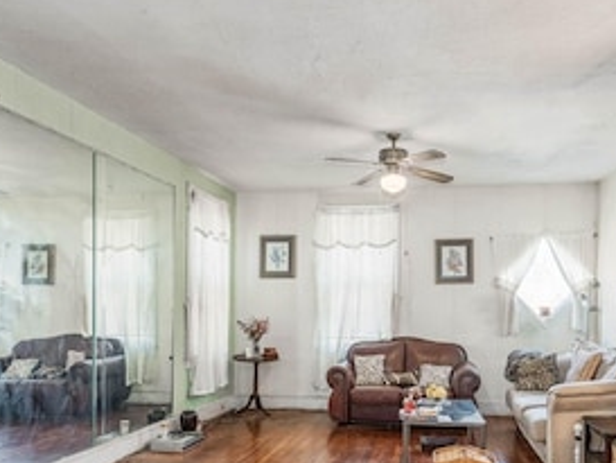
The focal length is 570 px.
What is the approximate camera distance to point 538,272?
6445 mm

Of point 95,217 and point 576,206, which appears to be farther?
point 576,206

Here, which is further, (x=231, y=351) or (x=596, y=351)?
(x=231, y=351)

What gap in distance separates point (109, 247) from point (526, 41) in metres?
3.47

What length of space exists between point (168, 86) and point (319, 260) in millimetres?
3428

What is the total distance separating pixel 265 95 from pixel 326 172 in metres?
2.22

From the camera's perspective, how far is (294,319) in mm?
7109

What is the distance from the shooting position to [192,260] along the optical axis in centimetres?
616

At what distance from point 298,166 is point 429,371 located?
2606mm

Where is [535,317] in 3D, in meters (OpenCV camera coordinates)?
(2.70, 1.03, 6.37)

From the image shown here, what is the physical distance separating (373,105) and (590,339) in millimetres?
3923

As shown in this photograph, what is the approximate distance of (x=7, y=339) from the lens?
12.3ft

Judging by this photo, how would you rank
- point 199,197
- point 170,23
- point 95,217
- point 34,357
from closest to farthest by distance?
point 170,23, point 34,357, point 95,217, point 199,197

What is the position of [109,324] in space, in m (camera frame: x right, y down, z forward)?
(-1.57, 0.79, 4.73)

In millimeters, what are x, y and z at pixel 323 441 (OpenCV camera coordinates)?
(176, 2051, 5296)

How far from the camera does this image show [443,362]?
6.19 meters

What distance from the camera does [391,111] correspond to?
4319 millimetres

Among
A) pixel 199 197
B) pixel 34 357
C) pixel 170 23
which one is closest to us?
pixel 170 23

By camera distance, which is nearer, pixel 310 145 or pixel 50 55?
pixel 50 55

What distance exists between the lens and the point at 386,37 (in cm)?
322

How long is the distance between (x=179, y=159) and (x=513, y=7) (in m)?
3.90

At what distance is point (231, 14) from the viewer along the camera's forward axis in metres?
3.07

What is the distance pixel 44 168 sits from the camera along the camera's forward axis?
4.18 metres
